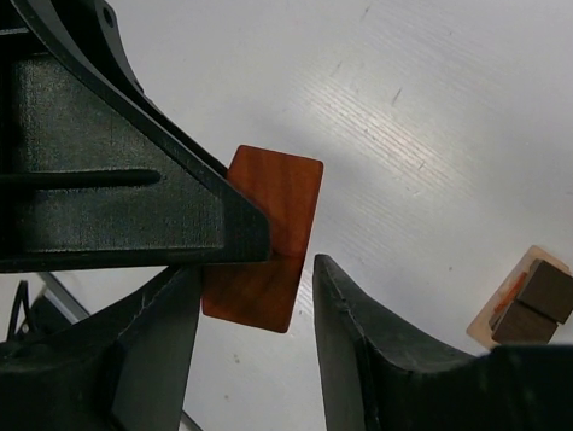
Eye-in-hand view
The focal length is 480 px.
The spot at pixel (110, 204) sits 130 mm from the camera.
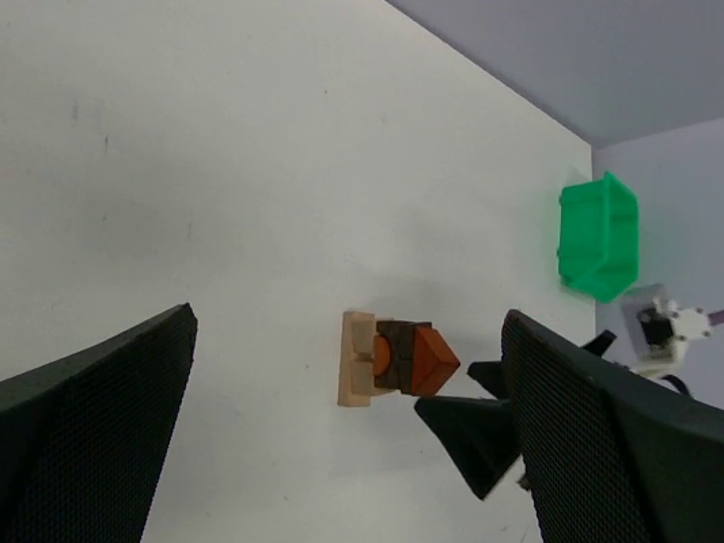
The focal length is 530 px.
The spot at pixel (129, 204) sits 392 mm from the camera.
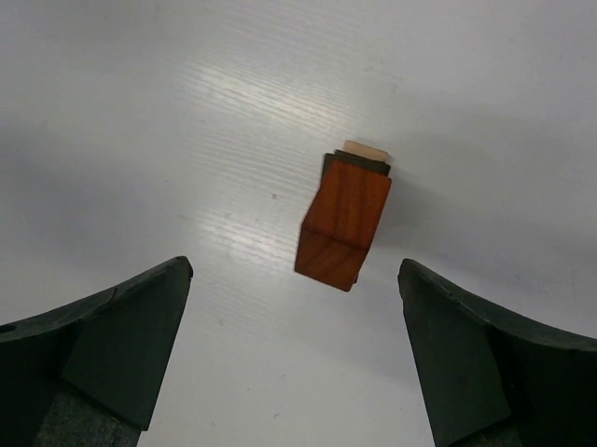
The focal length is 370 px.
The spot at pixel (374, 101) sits 250 mm from the camera.
